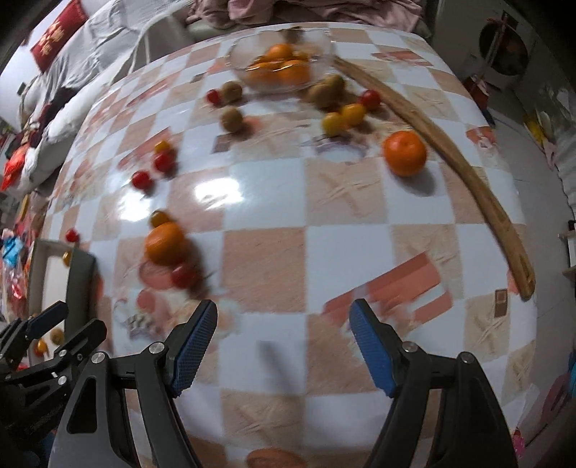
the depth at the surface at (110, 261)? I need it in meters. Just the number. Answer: 0.189
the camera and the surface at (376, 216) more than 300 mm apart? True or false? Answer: False
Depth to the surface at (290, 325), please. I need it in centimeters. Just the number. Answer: 14.9
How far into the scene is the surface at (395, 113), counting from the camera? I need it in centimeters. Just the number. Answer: 18.2
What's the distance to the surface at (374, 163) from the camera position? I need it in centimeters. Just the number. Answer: 17.1
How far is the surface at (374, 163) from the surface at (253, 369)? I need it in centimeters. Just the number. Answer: 19.2
